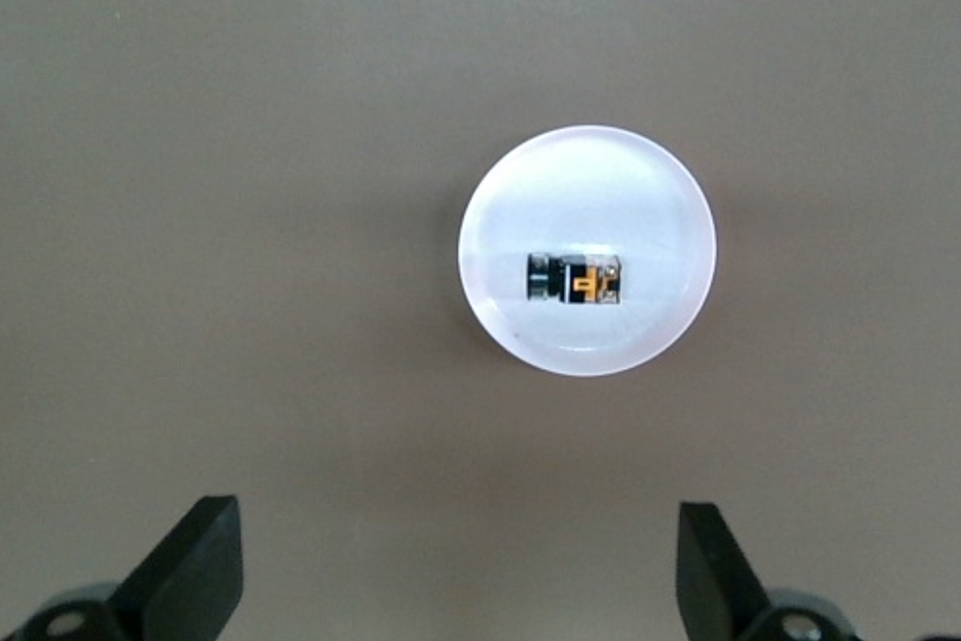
### What lateral correction lines the TCP up with the white plate at x=576, y=189? Answer in a sentence.
My estimate is 0.059m right.

### Along the gripper frame's vertical axis, how far is the white plate at x=576, y=189 from where the gripper points? Tell me briefly.
Approximately 0.059m up.

### How far does the arm still need to advance before the fingertips are even with the white plate at x=576, y=189? Answer in a sentence.
I'd say 0.386m.

